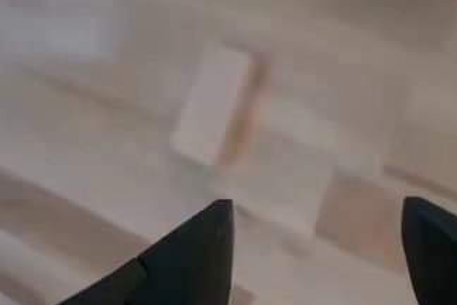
<question>Side offset from my fingertips to the plain wood block near [210, 106]?</question>
<answer>left: 46 millimetres</answer>
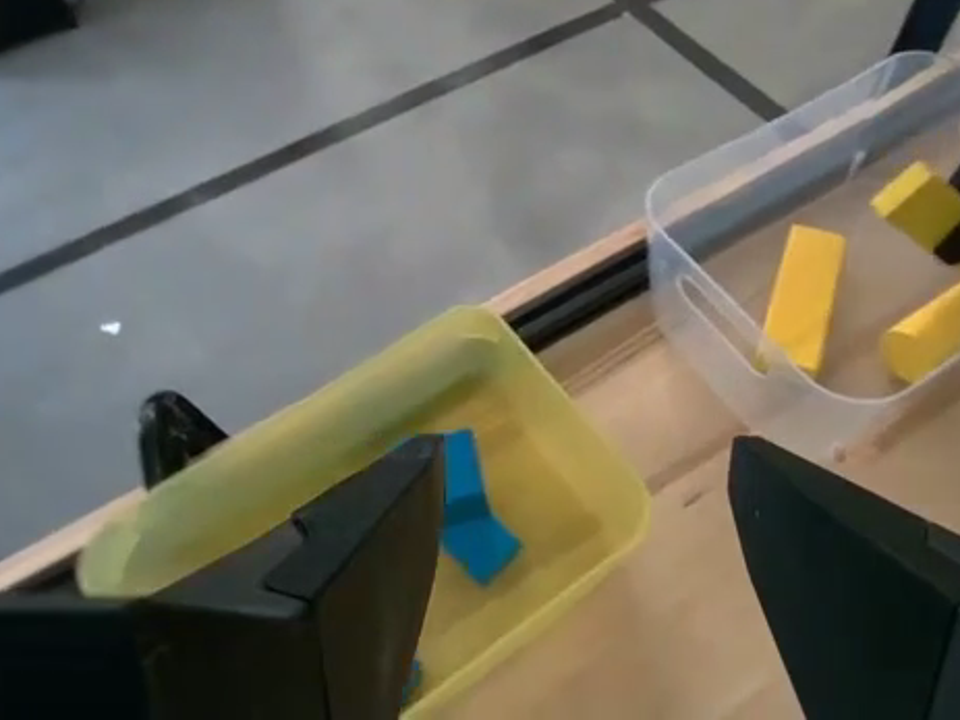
<question>Side offset from my fingertips to the yellow bin near [556, 422]?</question>
<answer>left: 3 millimetres</answer>
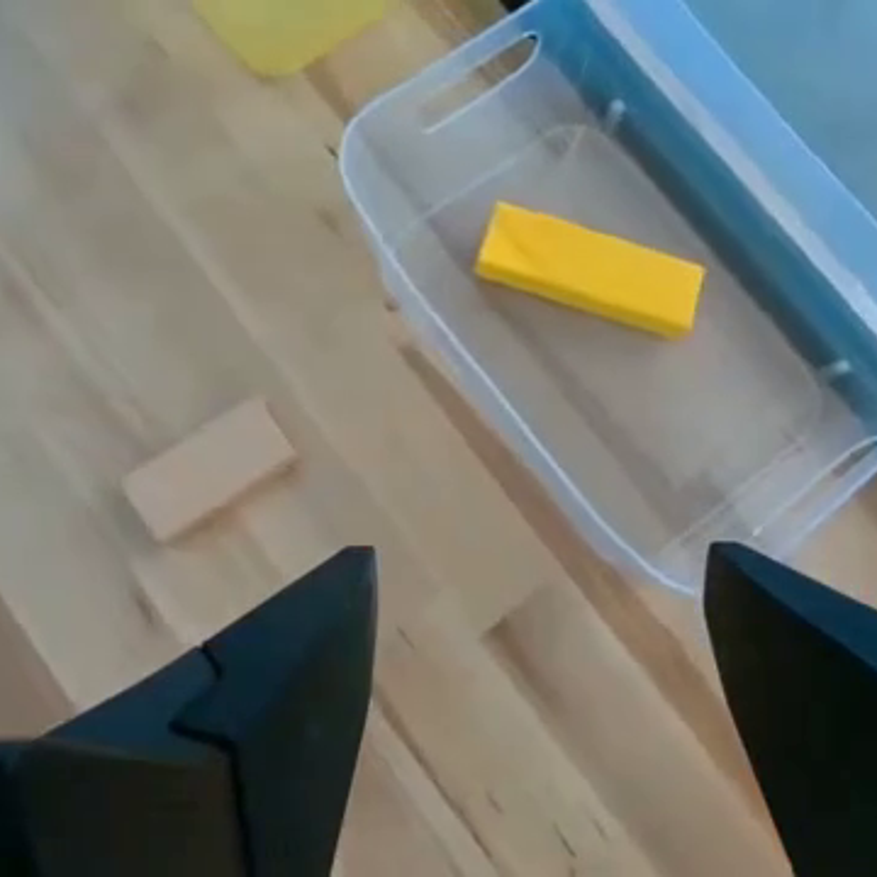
<question>Side offset from my fingertips to the yellow painted wooden bar?</question>
<answer>right: 36 millimetres</answer>
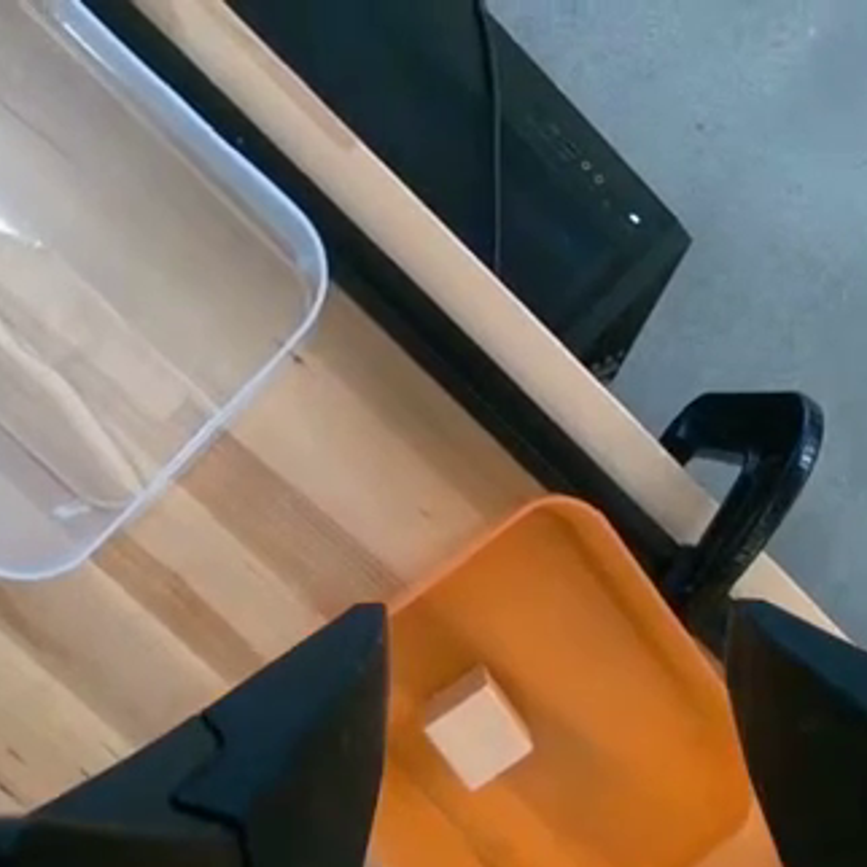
<question>Side offset from my fingertips to the plain wood cube?</question>
<answer>left: 14 millimetres</answer>
